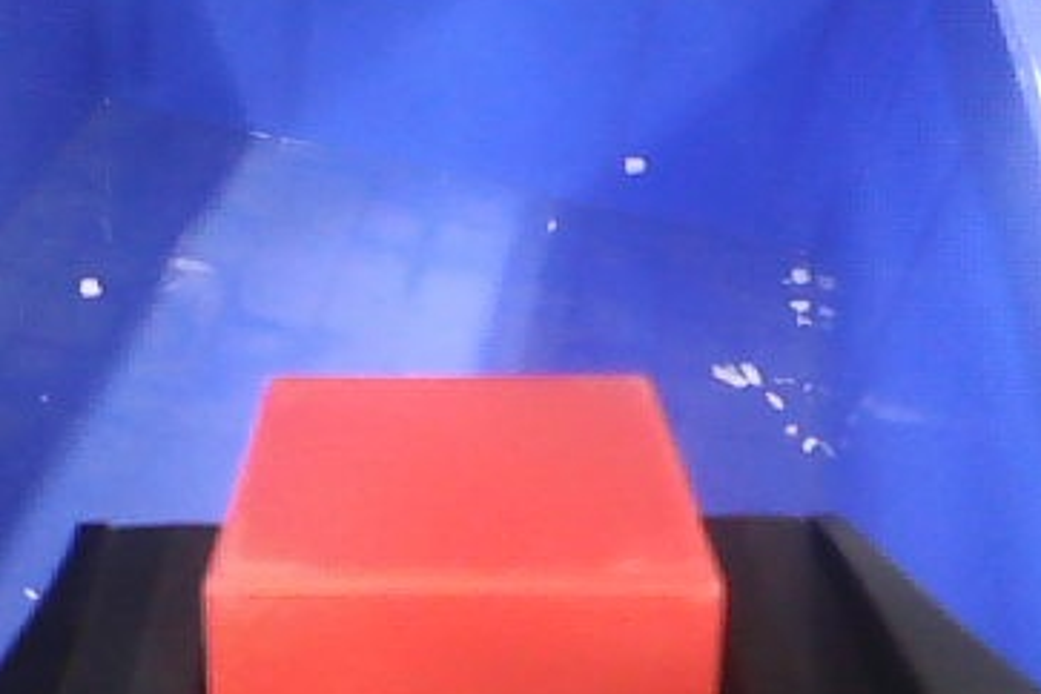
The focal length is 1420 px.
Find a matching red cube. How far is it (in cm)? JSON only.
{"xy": [463, 640], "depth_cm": 9.2}
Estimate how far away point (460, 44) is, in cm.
56.9
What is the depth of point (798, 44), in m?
0.542
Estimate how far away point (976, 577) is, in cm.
33.4
